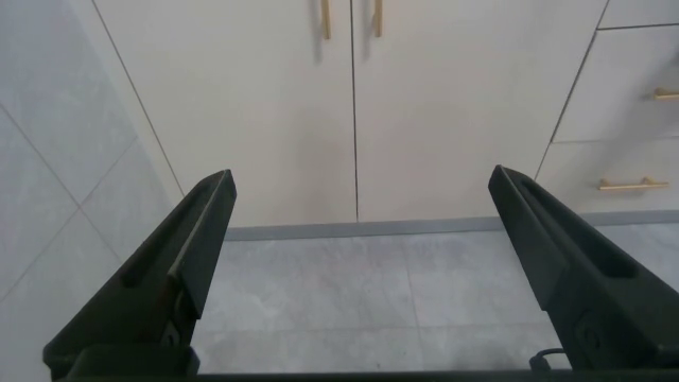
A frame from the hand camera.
(1) Depth to the surface at 306,299, please. I need it in centimeters.
Solution: 82.8
(2) What distance separates the double cabinet doors at 355,117 from the surface at 382,328 (centimeters)?
Solution: 46.1
(3) Could you check which is nearer to the camera, the surface at 245,48 or the double cabinet doors at 355,117?
Solution: surface at 245,48
(4) The surface at 450,323 farther than the surface at 336,39 by (centimeters)?
Solution: 22.6
(5) How far does the surface at 107,132 lie from the point of view of this shot (centimeters)?
Solution: 57.0
